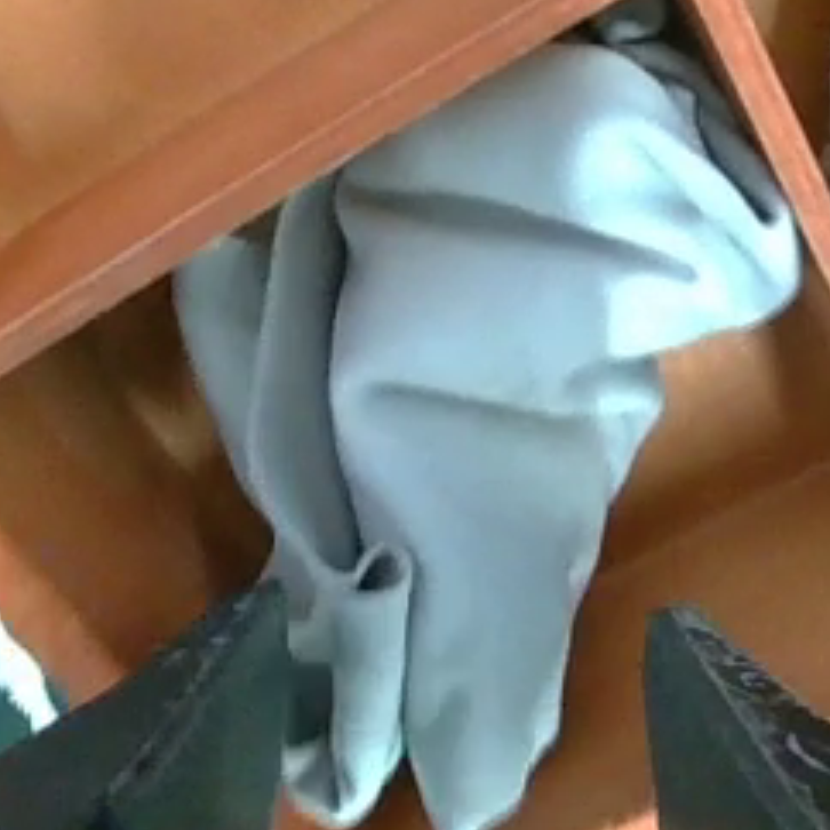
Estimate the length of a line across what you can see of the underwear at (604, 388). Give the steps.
Physical size ≈ 6.3 cm
Opposite edges: (282, 580), (801, 271)
Apparent size = sqrt((801 - 282)^2 + (580 - 271)^2) = 604 px
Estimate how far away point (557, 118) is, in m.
0.119
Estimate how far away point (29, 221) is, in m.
0.157
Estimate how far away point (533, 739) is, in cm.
14.9
